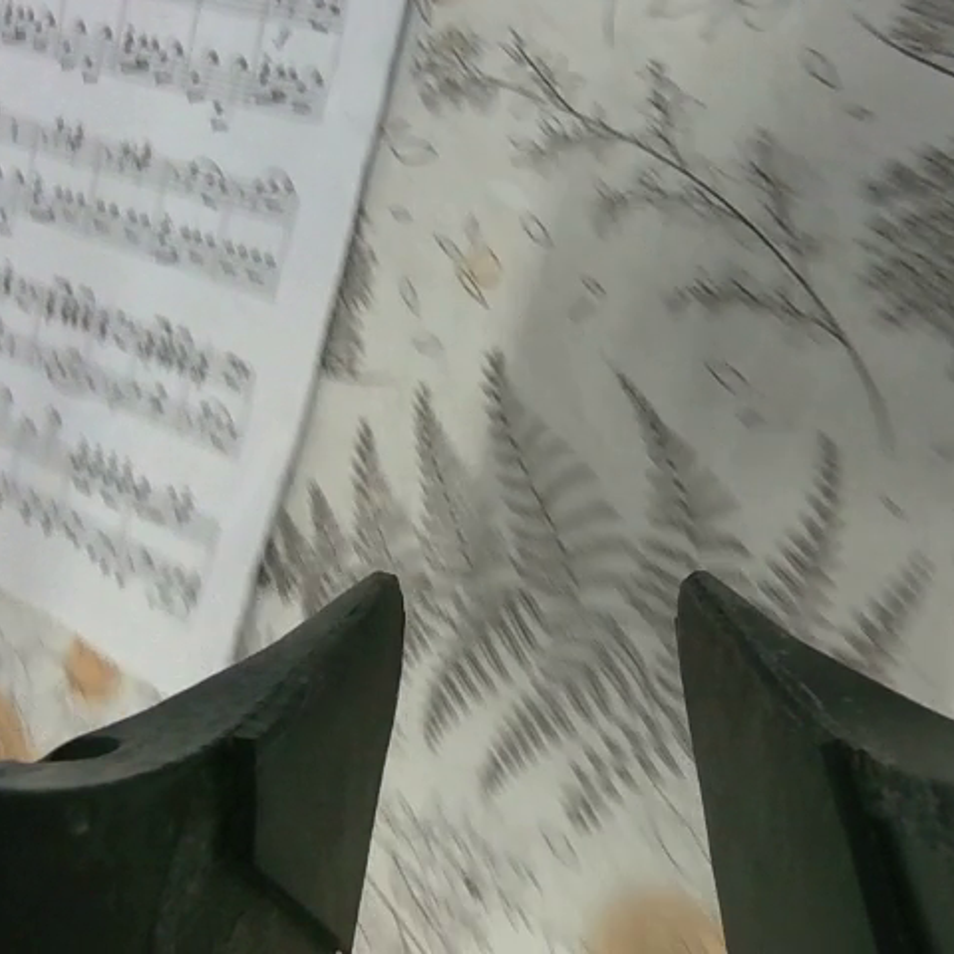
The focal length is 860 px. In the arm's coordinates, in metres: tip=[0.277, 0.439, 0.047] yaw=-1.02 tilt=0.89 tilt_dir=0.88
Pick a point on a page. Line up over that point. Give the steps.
Page: pixel (80, 169)
Where the gripper would land: (603, 565)
Offset right in the image: about -0.147 m
Offset up in the image: about 0.101 m
Image right, in the arm's axes = (cos(yaw), sin(yaw)) = (cos(-1.02), sin(-1.02)) = (0.523, -0.852)
Image up, in the arm's axes = (-sin(yaw), cos(yaw)) = (0.852, 0.523)
Move = offset right * image right + offset up * image up = -0.147 * (0.523, -0.852) + 0.101 * (0.852, 0.523) = (0.009, 0.178) m
New position = tip + move = (0.277, 0.439) + (0.009, 0.178) = (0.286, 0.617) m
Distance to move = sqrt(0.009^2 + 0.178^2) = 0.178 m
Lined up already (within 0.02 m)? 0.178 >= 0.02, so no
